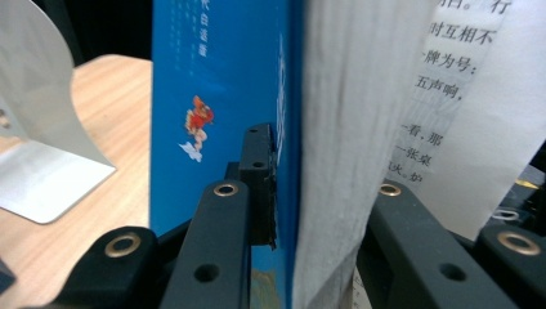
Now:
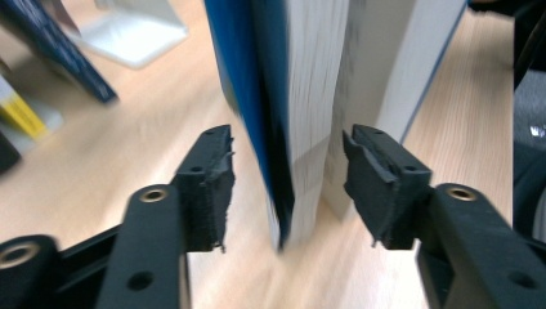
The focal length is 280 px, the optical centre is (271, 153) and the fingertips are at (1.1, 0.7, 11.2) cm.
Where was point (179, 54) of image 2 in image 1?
[103, 196]
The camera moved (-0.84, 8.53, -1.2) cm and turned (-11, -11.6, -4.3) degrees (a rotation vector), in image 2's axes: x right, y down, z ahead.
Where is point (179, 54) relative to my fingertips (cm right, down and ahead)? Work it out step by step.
In image 1: (103, 196)
Lens distortion: small
With the camera's turn undone = (103, 196) rotated by (11, 11.6, 4.3) degrees = (173, 131)
Disparity in y = 131 - 54 = 77 px
Pixels from centre = 131 - 153 = -22 px
Depth = (focal length * move down - pixels from centre * move ahead) / disparity = (280 * 8.53 - (-22) * (-1.2)) / 77 = (2388.4 - 26.4) / 77 = 2362 / 77 = 30.7 cm
Right of the camera = (x - centre x) * depth / focal length = (179 - 271) * 30.7 / 280 = -10.1 cm
Down from the camera = (y - centre y) * depth / focal length = (54 - 153) * 30.7 / 280 = -10.9 cm
From the fingertips = (right, down, depth) - fingertips = (-10.1, -10.9, 30.7) - (1.1, 0.7, 11.2) = (-11.2, -11.6, 19.5) cm
If I closed now, would that point be between the fingertips? no
